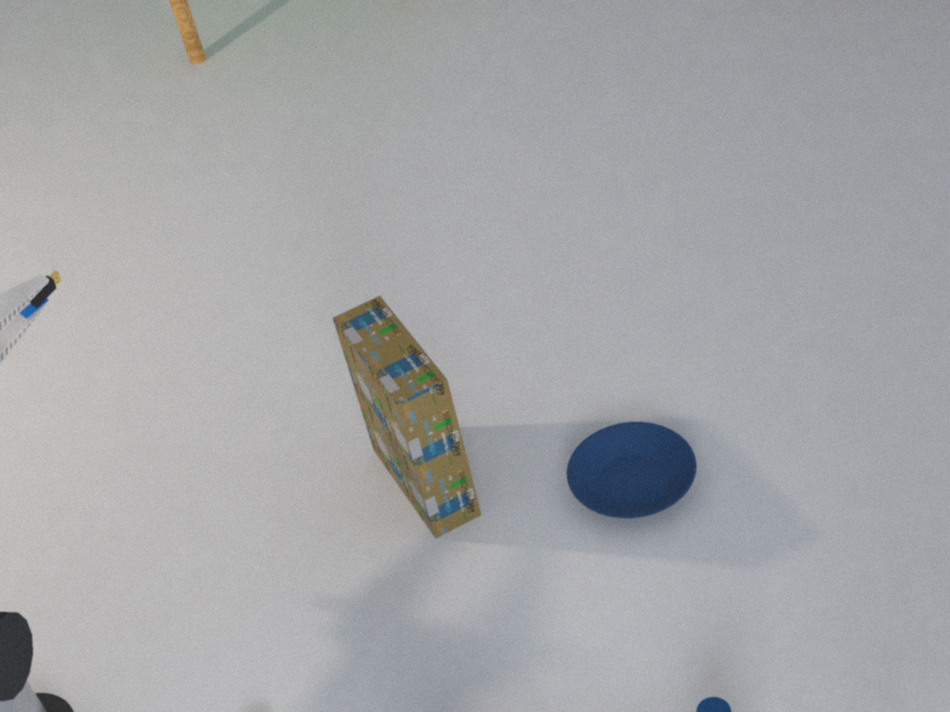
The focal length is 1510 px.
est. distance the spot at (107, 668) to the plug at (47, 289) ... 1.3 ft
viewer distance to the spot at (483, 436) ... 5.8 ft
depth reading for the plug at (47, 289) ... 5.1 ft
